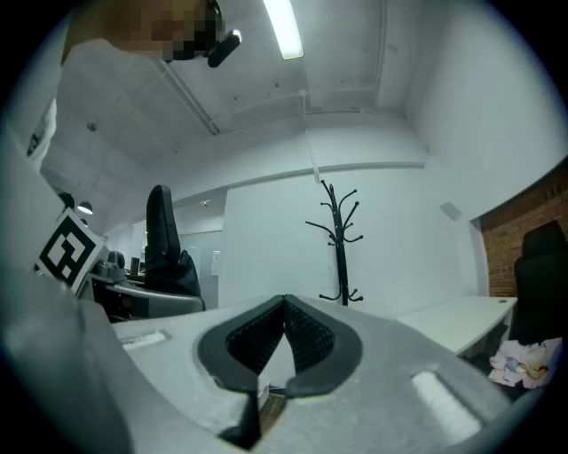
Ranking the surface at [260, 173] and the office chair located at [164, 244] by distance from the camera, which comes out farther? Tell me briefly. Looks like the surface at [260, 173].
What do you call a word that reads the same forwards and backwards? It's called a palindrome.
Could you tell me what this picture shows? It's a wide-angle view from a gripper in a white-walled office, with a black coat rack, dark chairs, pale desks and part of a brick wall.
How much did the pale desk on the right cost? I can't tell from a photo.
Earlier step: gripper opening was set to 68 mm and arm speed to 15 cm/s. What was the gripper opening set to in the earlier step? 68 mm.
Less than 1.3 m between the lens and the coat rack located at [339, 239]? Yes
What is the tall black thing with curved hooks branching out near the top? It's a coat rack.
State how much farther from the camera the surface at [207, 231] is than the surface at [351, 129]. Answer in a sentence. I'd say 0.75 m.
